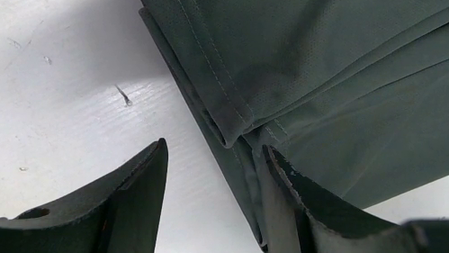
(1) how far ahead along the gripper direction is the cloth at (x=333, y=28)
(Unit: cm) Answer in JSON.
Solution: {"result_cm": 6.8}
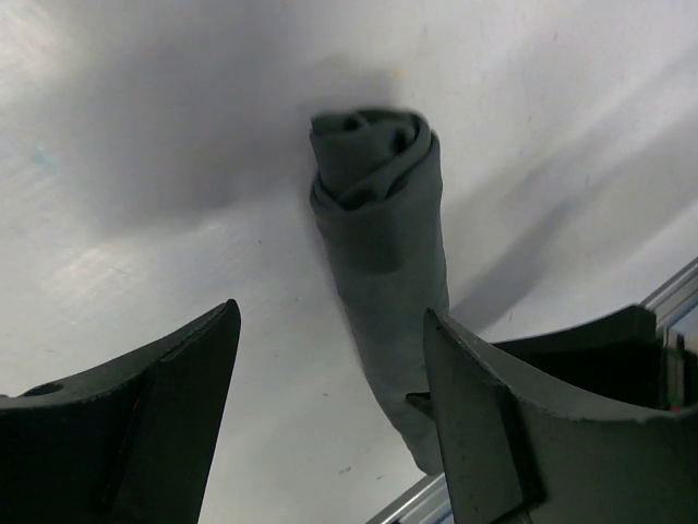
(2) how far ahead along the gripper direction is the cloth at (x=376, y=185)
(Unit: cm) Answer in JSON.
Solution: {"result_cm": 4.9}
